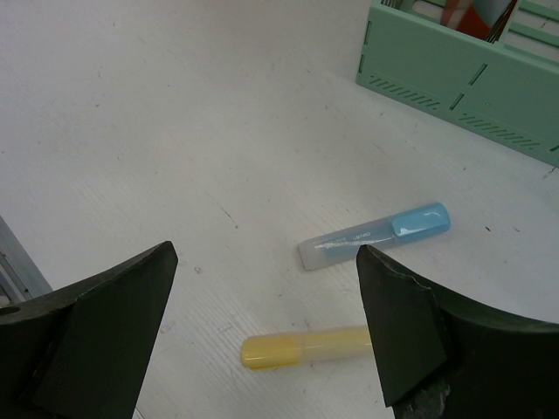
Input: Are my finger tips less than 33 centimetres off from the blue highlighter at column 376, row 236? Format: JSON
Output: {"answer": true}
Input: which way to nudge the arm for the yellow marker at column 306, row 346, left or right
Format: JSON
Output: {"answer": "right"}
